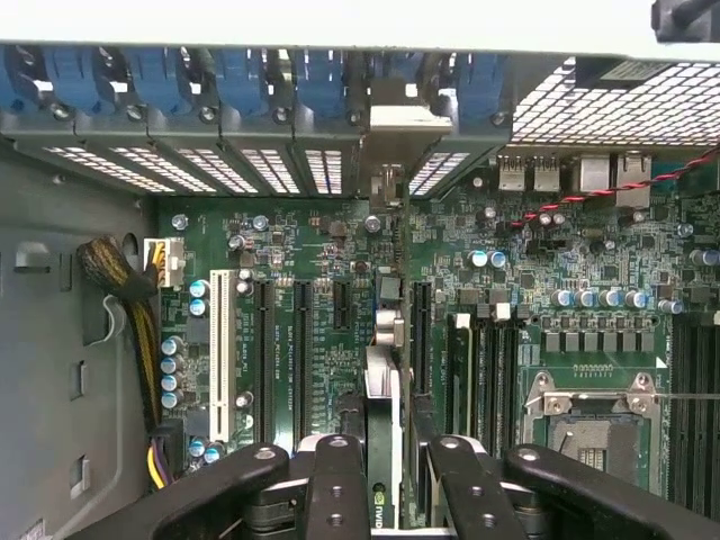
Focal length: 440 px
(1) Tell me the distance from the viewpoint to the gpu located at <384, 384>.
Solution: ~0.139 m
(2) Camera-wise, the point at <505, 511> or the motherboard located at <563, 235>, which is closer?
Solution: the point at <505, 511>
(3) What's the 3D distance the gpu located at <384, 384> to the point at <28, 223>?
Solution: ~0.127 m
(4) what's the real distance the point at <505, 511> to the motherboard located at <563, 235>
Solution: ~0.191 m
(5) Could you check which is nearer to the camera, the point at <28, 223> or the point at <491, 312>?
Solution: the point at <28, 223>
